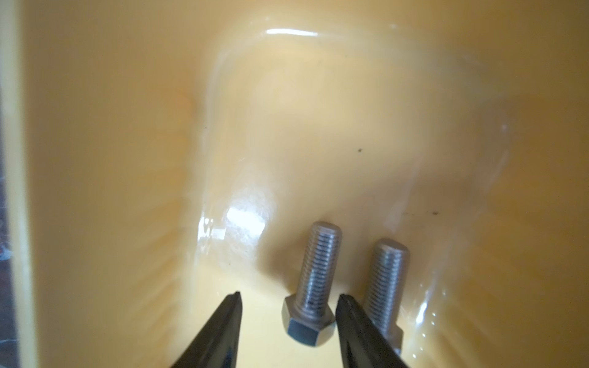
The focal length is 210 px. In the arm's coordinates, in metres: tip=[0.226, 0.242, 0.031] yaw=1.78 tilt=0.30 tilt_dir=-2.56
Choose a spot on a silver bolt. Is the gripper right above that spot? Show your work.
Silver bolt: at (383, 297)
Going straight down, the gripper lands at: (292, 276)
Gap right in the picture ≈ 0.043 m
Gap up in the picture ≈ 0.002 m
Picture right, in the arm's axes = (cos(yaw), sin(yaw)) = (cos(1.78), sin(1.78)) = (-0.208, 0.978)
Picture up, in the arm's axes = (-sin(yaw), cos(yaw)) = (-0.978, -0.208)
Move = gap right × picture right + gap up × picture up = 0.043 × (-0.208, 0.978) + 0.002 × (-0.978, -0.208) = (-0.011, 0.042) m
Target = tip + move = (0.226, 0.242) + (-0.011, 0.042) = (0.215, 0.284) m
Distance to move = √((-0.011)² + 0.042²) = 0.043 m
Lined up (within 0.02 m)? 0.043 ≥ 0.02, so no
